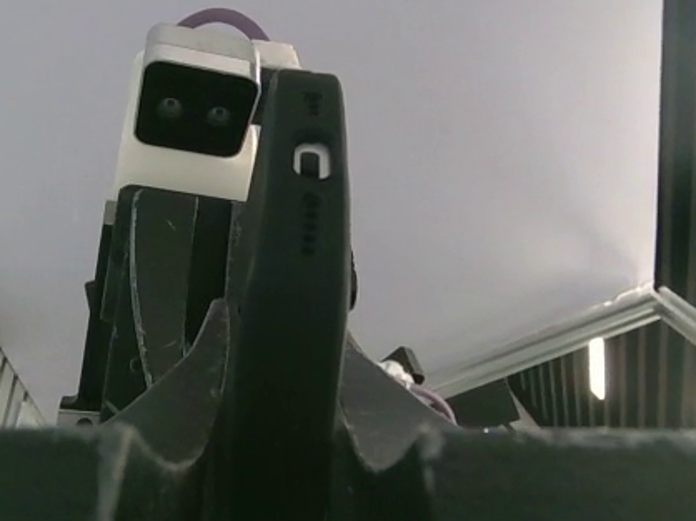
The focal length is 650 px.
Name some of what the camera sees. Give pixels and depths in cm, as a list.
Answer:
- black phone case (293,310): 8.2 cm

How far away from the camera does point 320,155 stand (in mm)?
100

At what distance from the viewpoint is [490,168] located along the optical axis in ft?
2.924

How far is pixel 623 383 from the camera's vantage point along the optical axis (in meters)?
4.047

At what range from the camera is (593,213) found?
98.7 centimetres

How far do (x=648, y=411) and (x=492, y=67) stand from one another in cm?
353.4

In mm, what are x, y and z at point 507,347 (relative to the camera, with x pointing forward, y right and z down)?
(1058, 248, 135)

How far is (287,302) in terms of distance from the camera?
0.082 meters

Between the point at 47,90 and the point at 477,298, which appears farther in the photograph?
the point at 477,298

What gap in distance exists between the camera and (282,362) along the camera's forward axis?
8.0 cm

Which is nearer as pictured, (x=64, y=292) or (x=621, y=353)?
(x=64, y=292)

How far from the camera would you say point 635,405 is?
3970 millimetres

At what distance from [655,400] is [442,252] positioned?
129.26 inches

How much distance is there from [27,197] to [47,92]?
0.412 feet

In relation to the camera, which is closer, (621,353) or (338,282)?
(338,282)

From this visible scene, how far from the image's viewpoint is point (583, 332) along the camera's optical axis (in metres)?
1.049

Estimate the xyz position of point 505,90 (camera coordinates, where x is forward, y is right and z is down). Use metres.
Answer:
(0.842, 0.200, -0.218)

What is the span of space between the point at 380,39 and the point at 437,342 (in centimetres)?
47.1
